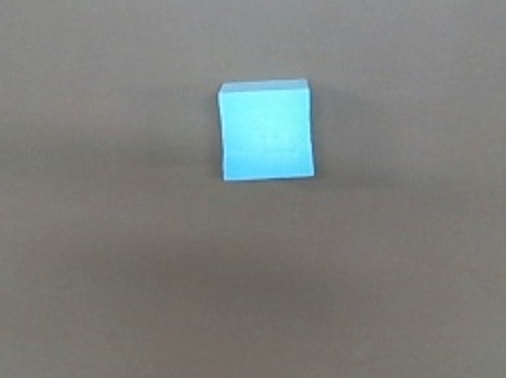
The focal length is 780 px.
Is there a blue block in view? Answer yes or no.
Yes.
